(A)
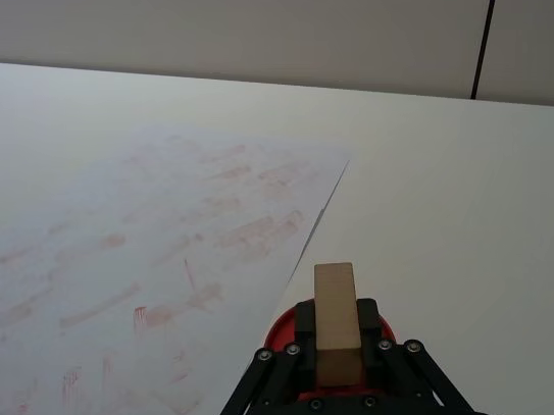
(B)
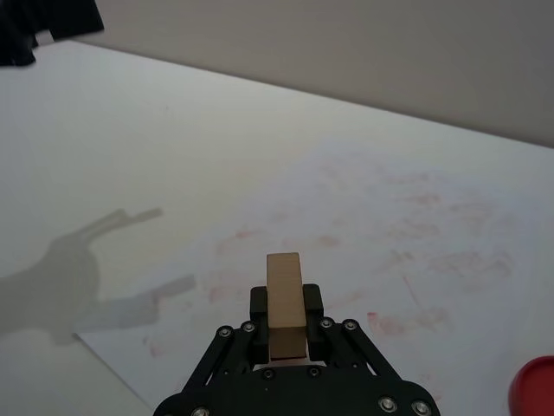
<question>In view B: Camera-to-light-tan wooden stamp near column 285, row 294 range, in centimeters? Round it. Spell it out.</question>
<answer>seventeen centimetres</answer>
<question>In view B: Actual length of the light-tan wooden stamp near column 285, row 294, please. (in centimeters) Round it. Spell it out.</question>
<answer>five centimetres</answer>
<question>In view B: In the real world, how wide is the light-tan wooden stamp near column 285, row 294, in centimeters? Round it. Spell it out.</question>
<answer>two centimetres</answer>
